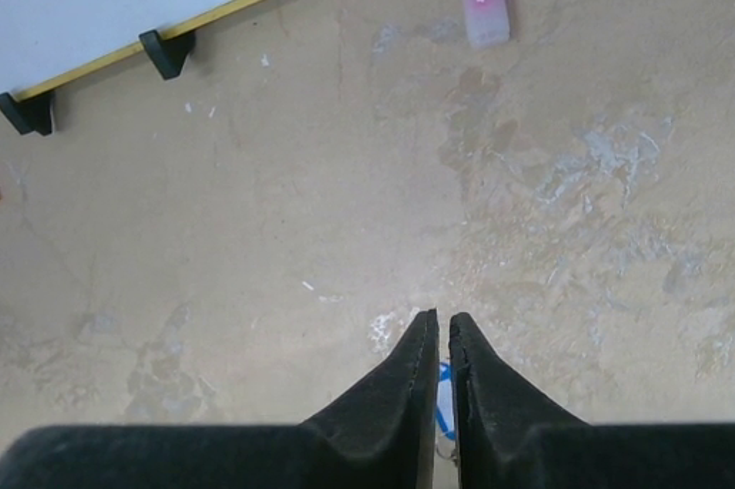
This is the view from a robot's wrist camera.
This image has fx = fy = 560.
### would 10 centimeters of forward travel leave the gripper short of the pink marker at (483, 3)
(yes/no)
yes

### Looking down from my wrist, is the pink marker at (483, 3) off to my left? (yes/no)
no

